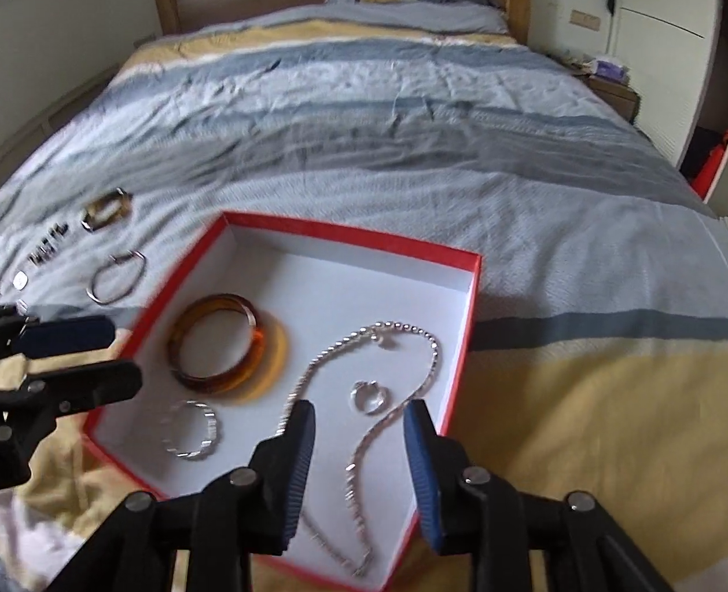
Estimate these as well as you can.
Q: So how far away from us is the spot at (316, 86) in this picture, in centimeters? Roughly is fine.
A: 61 cm
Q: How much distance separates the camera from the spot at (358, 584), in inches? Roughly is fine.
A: 5 in
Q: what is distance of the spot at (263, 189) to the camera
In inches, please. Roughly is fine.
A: 14 in
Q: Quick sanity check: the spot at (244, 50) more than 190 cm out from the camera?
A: no
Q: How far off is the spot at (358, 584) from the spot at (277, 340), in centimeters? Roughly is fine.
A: 16 cm
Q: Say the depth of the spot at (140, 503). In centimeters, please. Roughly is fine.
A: 6 cm
